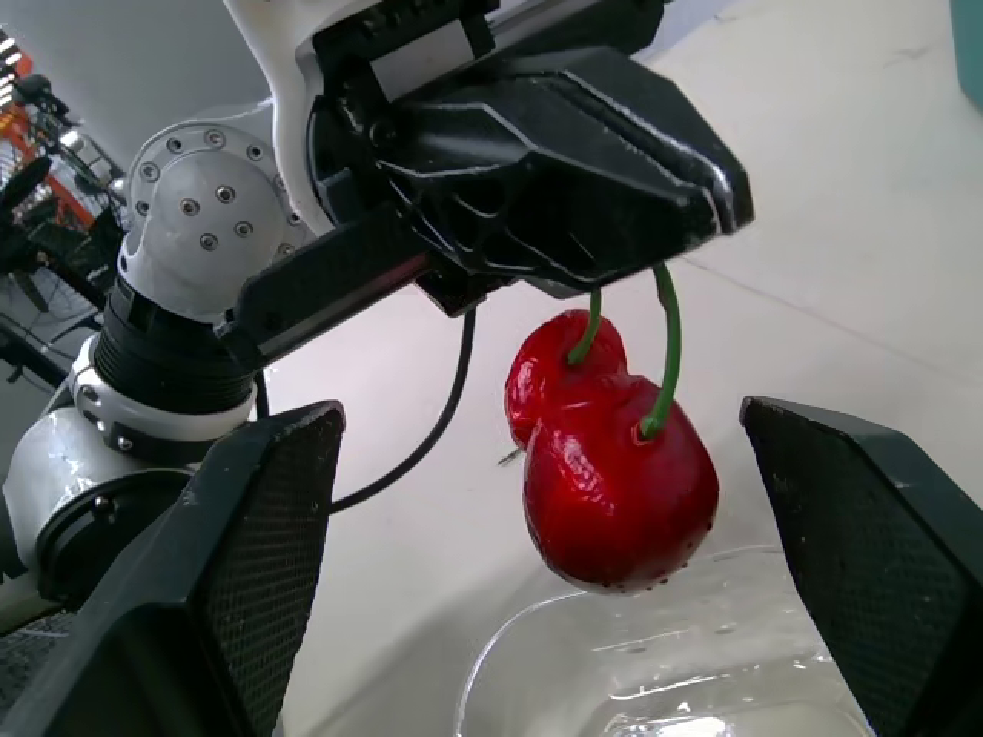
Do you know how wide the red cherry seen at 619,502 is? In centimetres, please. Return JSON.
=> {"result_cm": 2.9}
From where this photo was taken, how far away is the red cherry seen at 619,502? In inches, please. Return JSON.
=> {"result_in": 3.3}
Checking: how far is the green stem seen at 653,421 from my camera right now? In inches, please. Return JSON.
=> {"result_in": 3.4}
